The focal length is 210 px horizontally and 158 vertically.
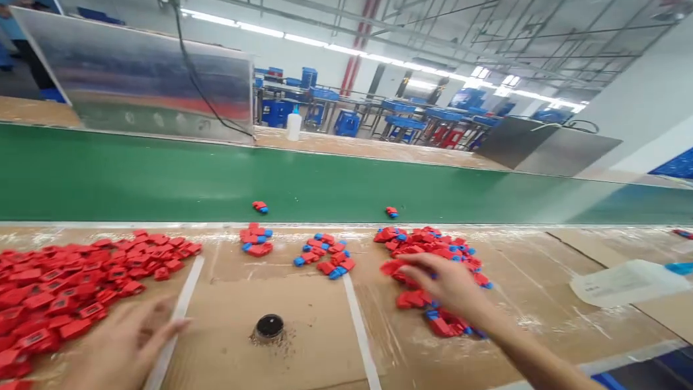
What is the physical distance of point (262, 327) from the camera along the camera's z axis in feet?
0.823

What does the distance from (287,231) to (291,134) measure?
80.9 centimetres

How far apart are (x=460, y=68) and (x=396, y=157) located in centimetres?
1074.9

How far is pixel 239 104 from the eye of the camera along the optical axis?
80.1cm

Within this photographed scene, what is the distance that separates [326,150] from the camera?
3.479ft

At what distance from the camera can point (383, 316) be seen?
0.352m

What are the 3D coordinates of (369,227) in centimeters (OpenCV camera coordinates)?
(6.0, 11.7, 57.8)

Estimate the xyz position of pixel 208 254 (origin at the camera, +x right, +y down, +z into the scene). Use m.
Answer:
(-0.267, 0.151, 0.368)

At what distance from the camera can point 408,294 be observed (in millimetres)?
374

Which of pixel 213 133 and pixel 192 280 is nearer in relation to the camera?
pixel 192 280

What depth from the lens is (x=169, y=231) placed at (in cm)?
39.1

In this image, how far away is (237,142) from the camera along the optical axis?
2.965 feet

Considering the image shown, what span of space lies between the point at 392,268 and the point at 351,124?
4.048 meters

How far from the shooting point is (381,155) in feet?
3.934

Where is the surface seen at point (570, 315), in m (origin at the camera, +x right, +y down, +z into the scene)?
(0.472, 0.342, 0.475)

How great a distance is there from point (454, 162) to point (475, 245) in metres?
1.032

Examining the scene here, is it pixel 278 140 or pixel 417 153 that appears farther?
pixel 417 153

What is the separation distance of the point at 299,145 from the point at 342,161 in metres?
0.232

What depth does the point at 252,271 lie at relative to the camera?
36.0cm

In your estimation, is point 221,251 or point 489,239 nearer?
point 221,251

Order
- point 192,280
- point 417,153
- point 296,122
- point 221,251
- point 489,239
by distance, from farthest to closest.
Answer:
point 417,153, point 296,122, point 489,239, point 221,251, point 192,280

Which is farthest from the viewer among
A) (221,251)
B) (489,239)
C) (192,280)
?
(489,239)

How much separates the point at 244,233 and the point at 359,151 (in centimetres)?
91.0
